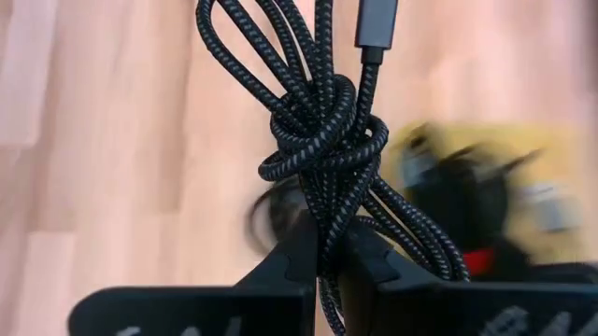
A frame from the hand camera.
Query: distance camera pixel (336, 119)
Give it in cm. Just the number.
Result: 9.2
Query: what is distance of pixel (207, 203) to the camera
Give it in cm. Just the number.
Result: 26.3
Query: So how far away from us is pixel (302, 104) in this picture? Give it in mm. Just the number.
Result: 98
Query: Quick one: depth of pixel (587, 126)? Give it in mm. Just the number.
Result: 259
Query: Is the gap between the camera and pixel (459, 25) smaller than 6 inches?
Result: no
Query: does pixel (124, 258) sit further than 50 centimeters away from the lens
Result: no
